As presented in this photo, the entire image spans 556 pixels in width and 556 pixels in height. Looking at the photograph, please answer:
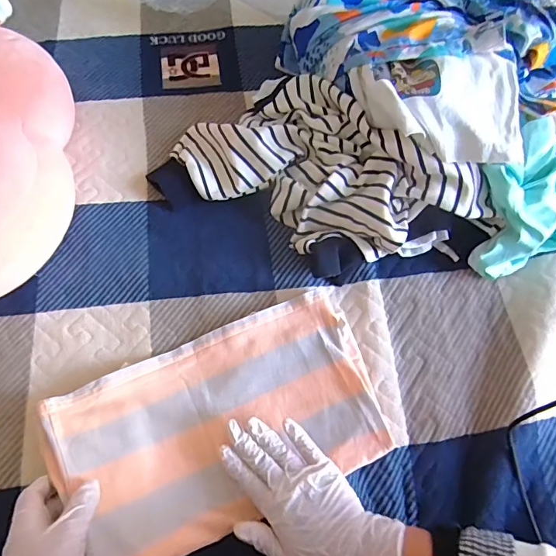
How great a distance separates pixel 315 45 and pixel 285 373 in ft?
1.353

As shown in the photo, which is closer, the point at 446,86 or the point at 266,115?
the point at 446,86

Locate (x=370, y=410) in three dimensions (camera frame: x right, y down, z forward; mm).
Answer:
(99, 142, 478)

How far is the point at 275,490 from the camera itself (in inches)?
16.72

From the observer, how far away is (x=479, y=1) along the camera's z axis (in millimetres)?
516

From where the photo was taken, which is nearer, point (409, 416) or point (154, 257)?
point (409, 416)

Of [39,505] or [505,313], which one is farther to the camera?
[505,313]

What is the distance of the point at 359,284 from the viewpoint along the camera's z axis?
553mm

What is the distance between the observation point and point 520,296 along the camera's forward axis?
53.7cm

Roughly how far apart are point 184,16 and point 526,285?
67.1 centimetres

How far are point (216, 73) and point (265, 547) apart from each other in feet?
2.090

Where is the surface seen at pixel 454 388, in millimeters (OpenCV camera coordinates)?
(203, 126, 511)

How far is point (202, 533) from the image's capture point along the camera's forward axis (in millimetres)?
432

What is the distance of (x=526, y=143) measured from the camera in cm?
48.8

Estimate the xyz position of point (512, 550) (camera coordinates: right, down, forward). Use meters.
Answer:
(0.191, 0.221, 0.366)

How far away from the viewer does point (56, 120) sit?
58.4 cm

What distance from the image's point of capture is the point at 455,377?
0.516 metres

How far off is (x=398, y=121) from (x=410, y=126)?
0.015 meters

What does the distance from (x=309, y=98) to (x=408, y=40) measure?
0.138 metres

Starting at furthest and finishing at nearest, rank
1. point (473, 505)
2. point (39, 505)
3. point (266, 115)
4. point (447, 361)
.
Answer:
point (266, 115) > point (447, 361) > point (473, 505) > point (39, 505)

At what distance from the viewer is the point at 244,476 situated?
43.8cm

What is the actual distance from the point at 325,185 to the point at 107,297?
0.299 metres

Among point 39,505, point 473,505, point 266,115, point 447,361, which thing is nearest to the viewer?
point 39,505
